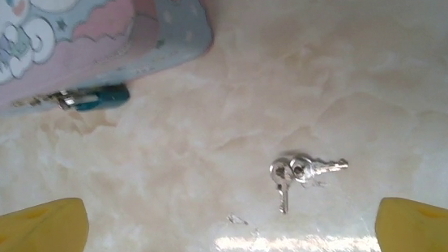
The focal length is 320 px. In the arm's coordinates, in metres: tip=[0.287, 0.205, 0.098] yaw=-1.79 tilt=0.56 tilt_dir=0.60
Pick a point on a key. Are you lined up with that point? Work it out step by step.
Key: at (299, 174)
Going straight down, the gripper lands at: (299, 146)
Gap right in the image ≈ 0.000 m
Gap up in the image ≈ -0.016 m
Image right, in the arm's axes = (cos(yaw), sin(yaw)) = (cos(-1.79), sin(-1.79)) = (-0.217, -0.976)
Image up, in the arm's axes = (-sin(yaw), cos(yaw)) = (0.976, -0.217)
Move = gap right × image right + gap up × image up = 0.000 × (-0.217, -0.976) + (-0.016) × (0.976, -0.217) = (-0.016, 0.003) m
New position = tip + move = (0.287, 0.205) + (-0.016, 0.003) = (0.271, 0.208) m
Distance to move = √((-0.016)² + 0.003²) = 0.016 m
Lined up (within 0.02 m)? 0.016 < 0.02, so yes
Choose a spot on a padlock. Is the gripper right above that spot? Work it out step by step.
Padlock: at (100, 96)
Going straight down, the gripper lands at: (299, 146)
Gap right in the image ≈ -0.119 m
Gap up in the image ≈ 0.026 m
Image right, in the arm's axes = (cos(yaw), sin(yaw)) = (cos(-1.79), sin(-1.79)) = (-0.217, -0.976)
Image up, in the arm's axes = (-sin(yaw), cos(yaw)) = (0.976, -0.217)
Move = gap right × image right + gap up × image up = -0.119 × (-0.217, -0.976) + 0.026 × (0.976, -0.217) = (0.051, 0.111) m
New position = tip + move = (0.287, 0.205) + (0.051, 0.111) = (0.338, 0.316) m
Distance to move = √(0.051² + 0.111²) = 0.122 m
Lined up (within 0.02 m)? 0.122 ≥ 0.02, so no
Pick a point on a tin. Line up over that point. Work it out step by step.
Tin: at (53, 1)
Going straight down, the gripper lands at: (299, 146)
Gap right in the image ≈ -0.092 m
Gap up in the image ≈ 0.072 m
Image right, in the arm's axes = (cos(yaw), sin(yaw)) = (cos(-1.79), sin(-1.79)) = (-0.217, -0.976)
Image up, in the arm's axes = (-sin(yaw), cos(yaw)) = (0.976, -0.217)
Move = gap right × image right + gap up × image up = -0.092 × (-0.217, -0.976) + 0.072 × (0.976, -0.217) = (0.090, 0.074) m
New position = tip + move = (0.287, 0.205) + (0.090, 0.074) = (0.377, 0.279) m
Distance to move = √(0.090² + 0.074²) = 0.117 m
Lined up already (within 0.02 m)? 0.117 ≥ 0.02, so no
